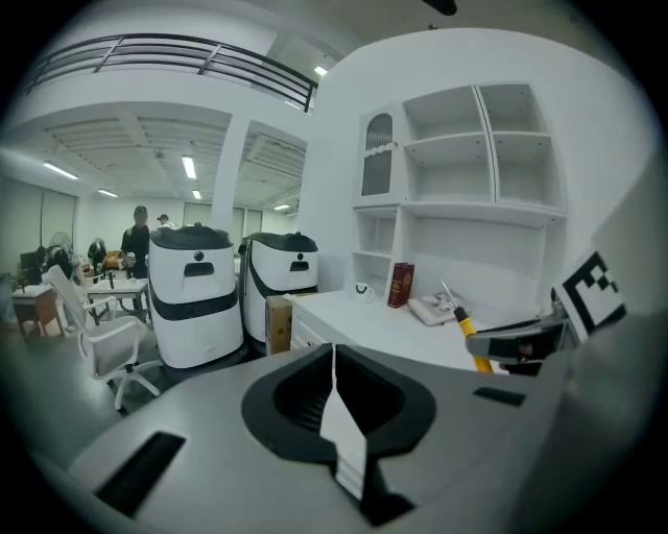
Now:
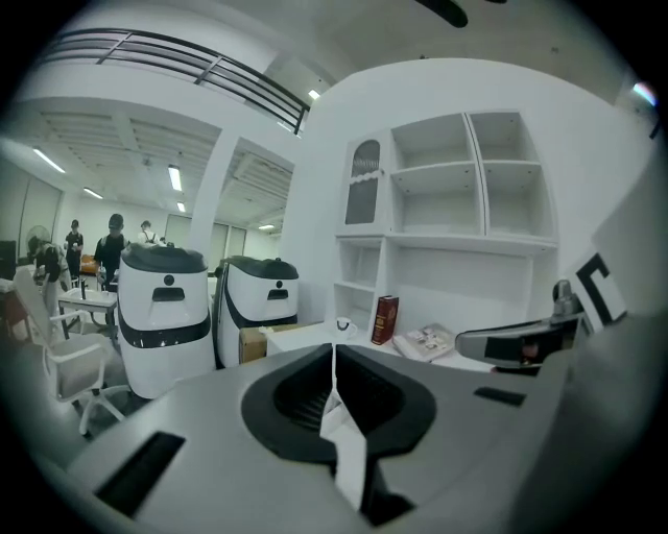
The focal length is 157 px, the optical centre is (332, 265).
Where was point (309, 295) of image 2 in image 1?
[328, 266]
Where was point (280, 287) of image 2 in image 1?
[301, 259]
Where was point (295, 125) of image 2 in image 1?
[305, 103]
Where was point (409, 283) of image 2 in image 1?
[425, 251]
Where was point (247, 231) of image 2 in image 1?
[263, 212]
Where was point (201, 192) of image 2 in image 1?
[219, 177]
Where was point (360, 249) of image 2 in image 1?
[377, 219]
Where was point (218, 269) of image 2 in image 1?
[241, 246]
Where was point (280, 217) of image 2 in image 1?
[295, 196]
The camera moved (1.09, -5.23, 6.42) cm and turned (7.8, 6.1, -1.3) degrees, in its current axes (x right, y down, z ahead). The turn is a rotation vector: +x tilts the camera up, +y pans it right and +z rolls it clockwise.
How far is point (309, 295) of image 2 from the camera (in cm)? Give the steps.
In image 1: (328, 266)
Lens distortion: small
Without the rotation = (328, 266) rotated by (-7.8, -6.1, 1.3) degrees = (311, 287)
Shift in y = 287 - 295 = -8 px, too small to triangulate
Depth ≈ 143.9 cm
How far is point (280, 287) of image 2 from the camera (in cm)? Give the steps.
In image 1: (301, 259)
Lens distortion: small
Without the rotation = (301, 259) rotated by (-7.8, -6.1, 1.3) degrees = (283, 280)
Shift in y = 280 - 287 = -7 px, too small to triangulate
Depth ≈ 110.5 cm
